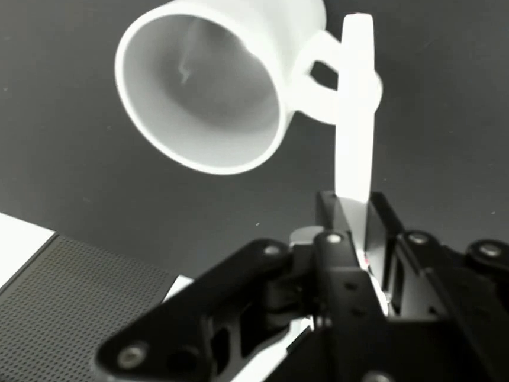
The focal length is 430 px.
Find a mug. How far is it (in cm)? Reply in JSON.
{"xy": [218, 52], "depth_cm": 28.0}
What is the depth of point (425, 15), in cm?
27.2
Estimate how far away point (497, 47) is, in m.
0.271
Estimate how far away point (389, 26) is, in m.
0.283
